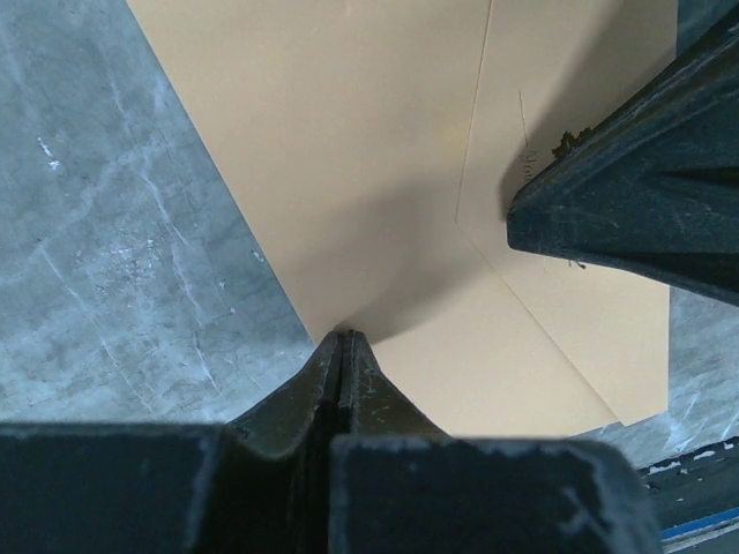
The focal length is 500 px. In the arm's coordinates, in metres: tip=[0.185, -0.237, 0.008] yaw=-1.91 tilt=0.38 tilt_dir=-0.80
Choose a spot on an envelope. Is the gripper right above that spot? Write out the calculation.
Envelope: at (364, 151)
Spot straight below the gripper: (345, 334)
Gap right in the picture ≈ 0.005 m
Gap up in the picture ≈ 0.057 m
Picture right, in the arm's axes = (cos(yaw), sin(yaw)) = (cos(-1.91), sin(-1.91)) = (-0.333, -0.943)
Picture up, in the arm's axes = (-sin(yaw), cos(yaw)) = (0.943, -0.333)
Move = gap right × picture right + gap up × picture up = 0.005 × (-0.333, -0.943) + 0.057 × (0.943, -0.333) = (0.052, -0.024) m
Target = tip + move = (0.185, -0.237) + (0.052, -0.024) = (0.237, -0.261) m
Distance to move = √(0.052² + (-0.024)²) = 0.057 m
Lined up (within 0.02 m)? 0.057 ≥ 0.02, so no
